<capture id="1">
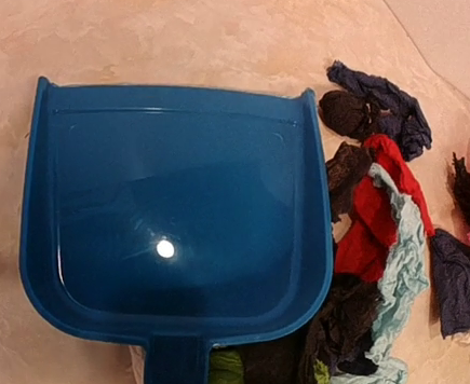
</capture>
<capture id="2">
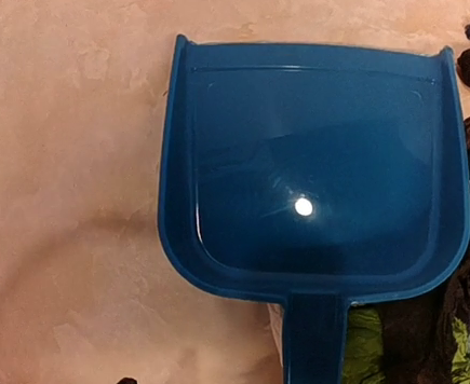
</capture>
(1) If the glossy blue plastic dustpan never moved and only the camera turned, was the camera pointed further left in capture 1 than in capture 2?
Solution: No.
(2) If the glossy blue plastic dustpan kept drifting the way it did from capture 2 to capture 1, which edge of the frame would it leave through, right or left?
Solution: Left.
